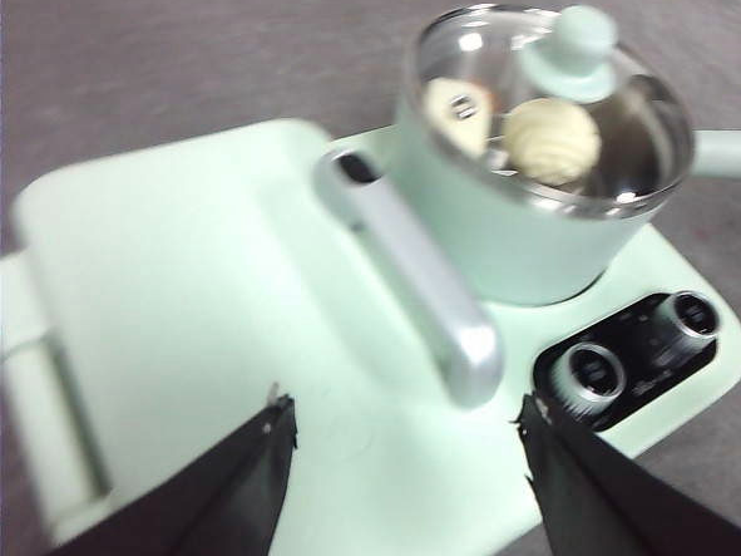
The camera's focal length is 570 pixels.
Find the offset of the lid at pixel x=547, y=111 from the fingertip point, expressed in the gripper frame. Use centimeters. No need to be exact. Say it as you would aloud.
Eight centimetres to the right; four centimetres up; twenty-four centimetres forward.

